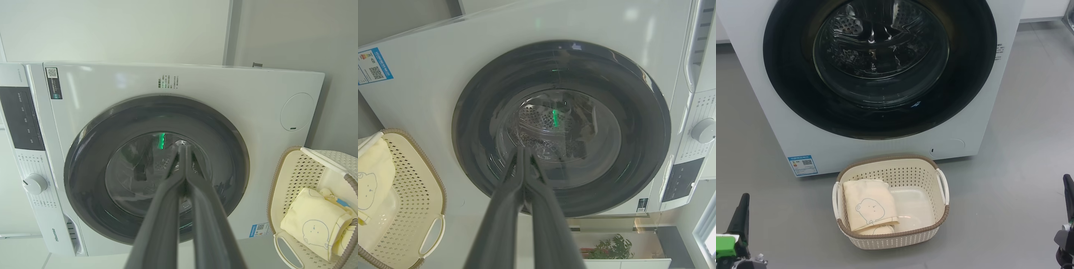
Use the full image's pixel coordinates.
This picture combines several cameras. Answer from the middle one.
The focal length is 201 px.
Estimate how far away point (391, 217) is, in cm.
52.2
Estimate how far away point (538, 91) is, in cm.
40.8
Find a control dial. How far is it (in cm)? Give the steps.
Pixel: (706, 130)
Endpoints: (697, 141), (714, 119)
Apparent size = √((714 - 697)² + (141 - 119)²) = 28 px
Real size ≈ 5.4 cm
Depth = focal length · real size / apparent size = 201 · 5.4 / 28 = 38.8 cm
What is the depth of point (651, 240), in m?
3.13
